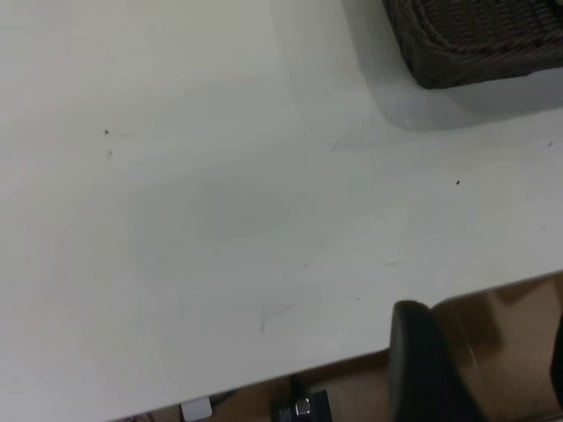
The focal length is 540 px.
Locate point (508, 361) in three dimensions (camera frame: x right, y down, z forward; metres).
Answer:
(0.490, 0.320, 1.204)

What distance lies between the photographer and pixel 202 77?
0.475 m

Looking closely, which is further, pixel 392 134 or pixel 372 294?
pixel 392 134

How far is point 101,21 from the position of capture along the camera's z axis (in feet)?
1.617

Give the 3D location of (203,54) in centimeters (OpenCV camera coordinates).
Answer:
(-7.5, -14.5, 48.3)

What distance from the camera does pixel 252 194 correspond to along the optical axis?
1.446 ft

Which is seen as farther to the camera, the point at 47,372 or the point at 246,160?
the point at 246,160

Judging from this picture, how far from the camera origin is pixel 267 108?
1.529ft

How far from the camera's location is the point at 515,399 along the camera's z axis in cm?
118.1

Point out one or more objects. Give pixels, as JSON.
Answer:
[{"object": "basket", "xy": [476, 40]}]

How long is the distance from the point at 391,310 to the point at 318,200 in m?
0.105

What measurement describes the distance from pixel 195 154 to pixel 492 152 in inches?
9.77

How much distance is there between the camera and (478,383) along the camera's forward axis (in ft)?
3.911

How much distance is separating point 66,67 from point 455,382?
18.66 inches

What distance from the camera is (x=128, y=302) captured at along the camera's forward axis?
412mm

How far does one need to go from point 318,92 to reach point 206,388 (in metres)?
0.261

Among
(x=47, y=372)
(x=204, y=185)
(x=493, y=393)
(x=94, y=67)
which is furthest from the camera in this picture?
(x=493, y=393)

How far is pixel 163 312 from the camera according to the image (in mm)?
410
